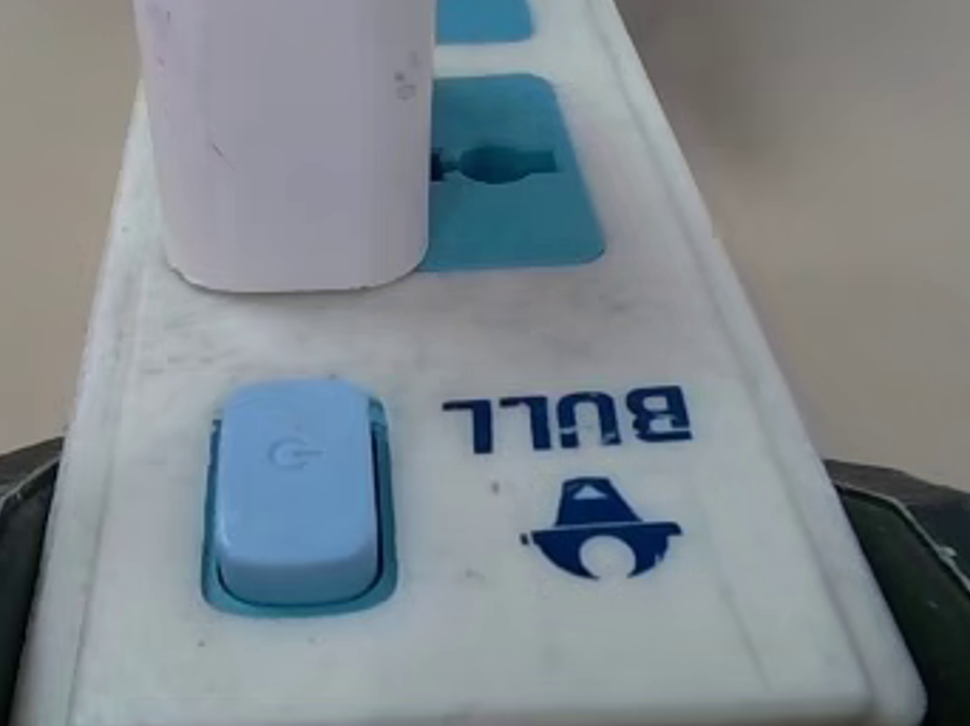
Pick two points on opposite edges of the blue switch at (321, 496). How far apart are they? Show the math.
True size ~ 1.2 cm
Edges: (205, 496), (389, 496)
Size in pixels = 389 - 205 = 184 px
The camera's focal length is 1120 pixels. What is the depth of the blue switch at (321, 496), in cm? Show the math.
Depth = focal length * true size / size in pixels = 1120 * 1.2 / 184 = 7.3 cm
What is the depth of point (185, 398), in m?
0.085
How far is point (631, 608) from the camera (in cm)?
7.0
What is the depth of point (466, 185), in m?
0.102
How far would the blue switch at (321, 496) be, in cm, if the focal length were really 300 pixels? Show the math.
Depth = focal length * true size / size in pixels = 300 * 1.2 / 184 = 2.0 cm
